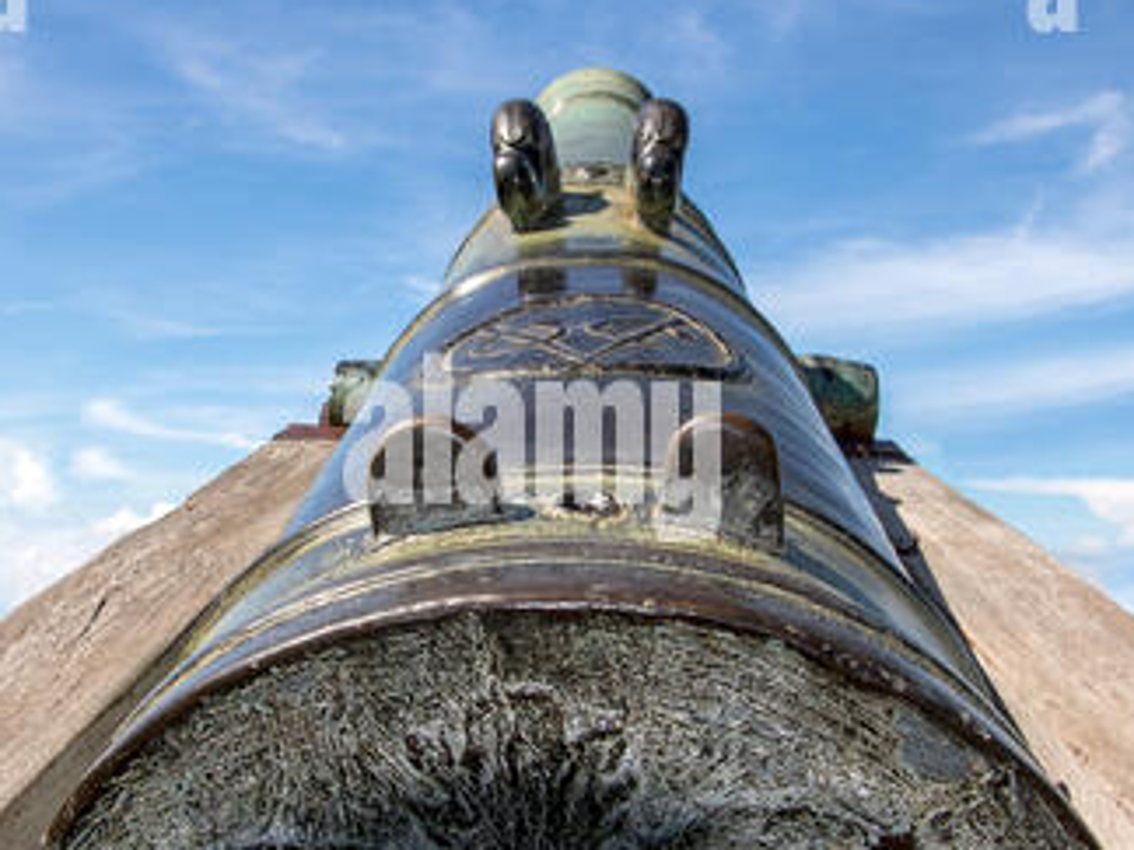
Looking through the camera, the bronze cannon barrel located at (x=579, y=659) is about 687 millimetres away.
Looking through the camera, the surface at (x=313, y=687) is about 695 millimetres away.
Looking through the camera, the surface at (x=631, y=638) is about 682 millimetres away.
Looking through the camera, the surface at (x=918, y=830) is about 684 millimetres away.
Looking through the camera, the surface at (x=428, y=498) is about 759 millimetres away.
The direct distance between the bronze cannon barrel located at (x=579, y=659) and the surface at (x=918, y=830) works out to 148 millimetres.
